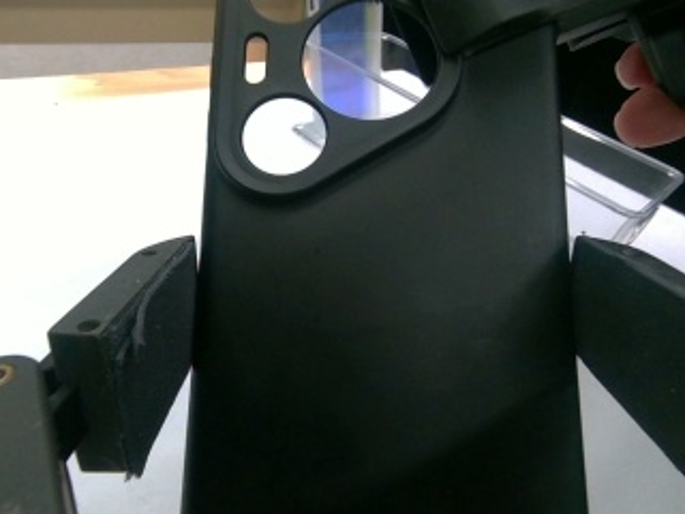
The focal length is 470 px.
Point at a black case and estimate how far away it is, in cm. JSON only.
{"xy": [386, 369], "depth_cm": 8.8}
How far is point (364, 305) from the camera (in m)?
0.090
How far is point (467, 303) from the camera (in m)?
0.089
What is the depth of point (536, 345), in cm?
8.7
